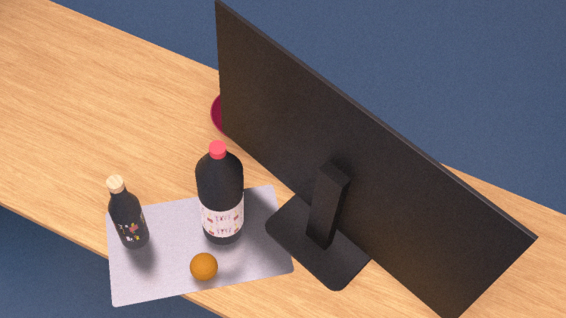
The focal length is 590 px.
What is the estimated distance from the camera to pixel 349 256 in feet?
4.056

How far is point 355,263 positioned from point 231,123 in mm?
394

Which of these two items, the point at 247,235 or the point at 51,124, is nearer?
the point at 247,235

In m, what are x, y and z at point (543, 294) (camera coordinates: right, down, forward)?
(0.545, 0.283, 1.227)

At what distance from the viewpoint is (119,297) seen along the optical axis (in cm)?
117.3

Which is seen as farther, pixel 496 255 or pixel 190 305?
pixel 190 305

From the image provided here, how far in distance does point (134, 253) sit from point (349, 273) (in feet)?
1.477

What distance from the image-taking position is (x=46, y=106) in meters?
1.417

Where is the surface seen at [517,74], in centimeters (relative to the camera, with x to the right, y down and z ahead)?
(95.3, -34.5, 239.4)

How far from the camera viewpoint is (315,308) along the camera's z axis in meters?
1.185

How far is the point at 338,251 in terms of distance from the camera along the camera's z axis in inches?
48.88

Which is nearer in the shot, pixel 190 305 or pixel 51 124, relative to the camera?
pixel 51 124

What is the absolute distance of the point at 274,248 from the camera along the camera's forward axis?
1248 mm

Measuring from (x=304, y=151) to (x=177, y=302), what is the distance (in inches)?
36.71

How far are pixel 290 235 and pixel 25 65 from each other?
807 mm

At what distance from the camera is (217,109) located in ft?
4.605

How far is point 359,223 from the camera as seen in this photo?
1.109 m
